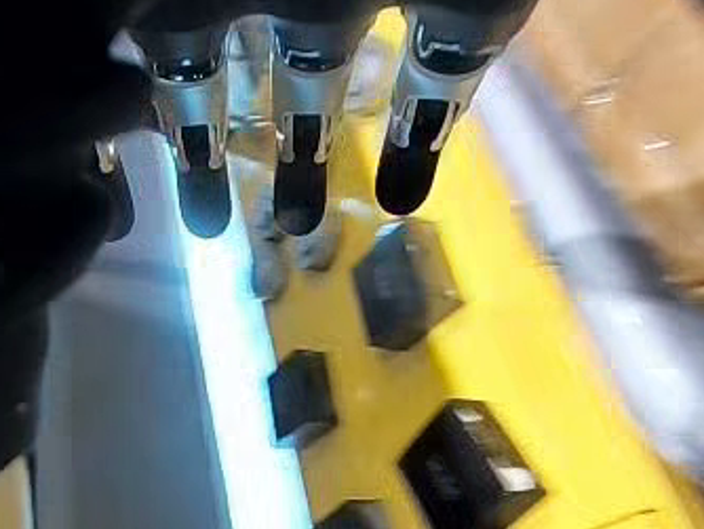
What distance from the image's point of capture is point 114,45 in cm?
6.4

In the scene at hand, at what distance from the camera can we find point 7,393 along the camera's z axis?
0.064 m

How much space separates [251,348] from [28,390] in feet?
2.721

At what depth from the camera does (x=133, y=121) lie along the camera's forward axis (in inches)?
2.66

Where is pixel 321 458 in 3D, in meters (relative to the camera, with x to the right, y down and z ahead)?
(-0.036, 0.227, 0.728)

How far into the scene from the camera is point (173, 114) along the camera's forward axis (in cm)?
13.5

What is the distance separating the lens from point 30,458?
75 mm

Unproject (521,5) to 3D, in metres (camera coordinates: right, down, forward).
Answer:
(0.023, -0.036, 0.097)

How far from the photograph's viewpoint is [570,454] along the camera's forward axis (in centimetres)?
50.9

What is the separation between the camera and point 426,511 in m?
0.570

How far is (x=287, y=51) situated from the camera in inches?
5.32

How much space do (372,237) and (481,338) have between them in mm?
187

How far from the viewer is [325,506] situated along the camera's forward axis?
0.708 meters

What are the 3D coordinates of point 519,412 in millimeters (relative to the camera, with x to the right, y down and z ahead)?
(139, 125, 552)

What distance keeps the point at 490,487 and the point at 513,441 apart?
0.045 metres

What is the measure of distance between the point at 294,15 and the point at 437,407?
0.536 meters
